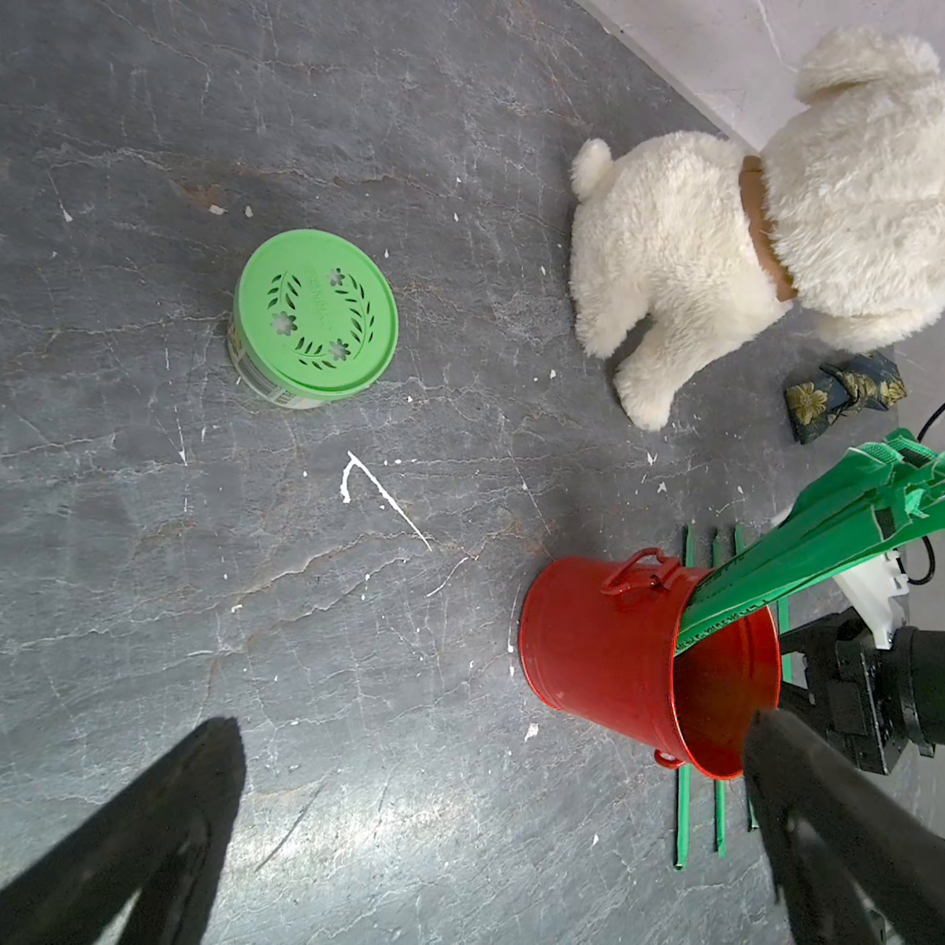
How far to the side of the end effector does the green-lidded jar lie in inches? Positive means left.
Answer: +3.0
Need depth of the green-lidded jar from the camera. In inches, please.
Answer: 8.8
Give the horizontal offset in the image from the fingertips to the cream plush dog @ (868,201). In inches, please. Positive means left.
Answer: -7.3
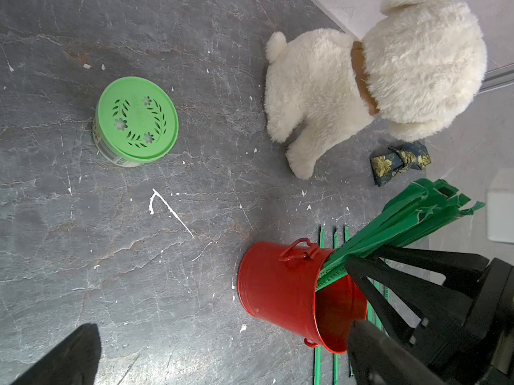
How far to the side of the end effector does the green-lidded jar lie in inches? Positive means left.
Answer: +2.9
Need depth of the fluffy white plush dog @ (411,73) from the camera. In inches, please.
Answer: 10.4
Give the horizontal offset in the image from the fingertips to the fluffy white plush dog. In inches, please. Positive means left.
Answer: -7.4
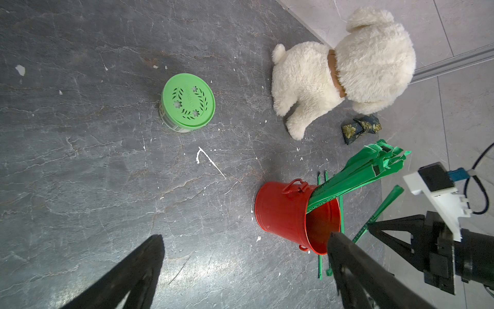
How far to the side of the end effector does the green-lidded jar lie in inches? Use signs: + is left.
Answer: +2.9
Need depth of the cream plush dog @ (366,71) from the camera. In inches, please.
Answer: 10.6
Give the horizontal offset in the image from the fingertips to the cream plush dog. In inches, please. Count left as positive.
Answer: -7.3
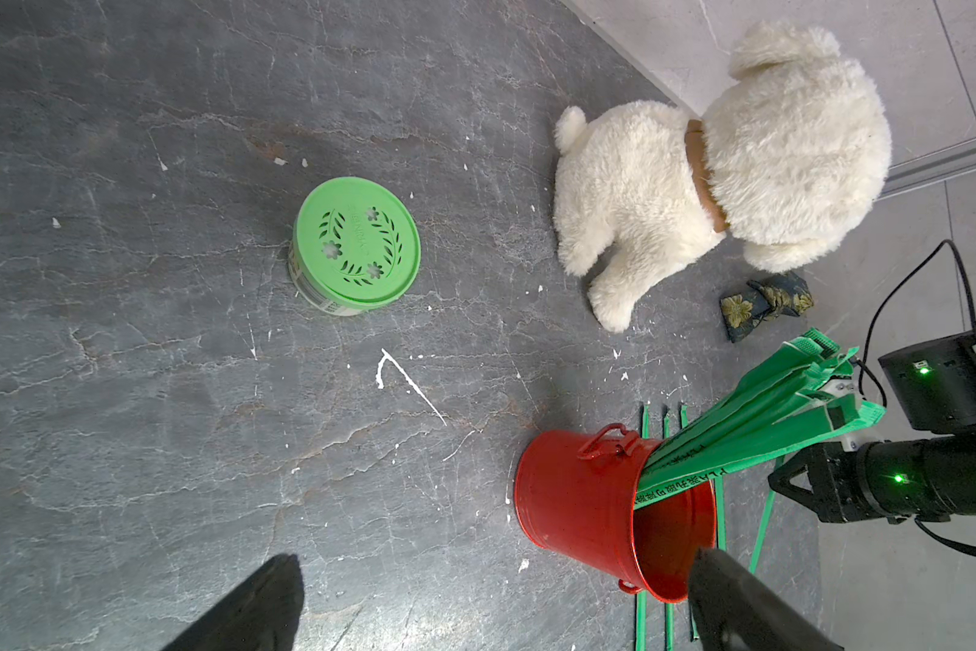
How far to the side of the end effector does the cream plush dog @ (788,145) lie in inches? Positive means left.
Answer: -7.3
Need depth of the cream plush dog from the camera. In inches, please.
Answer: 10.3
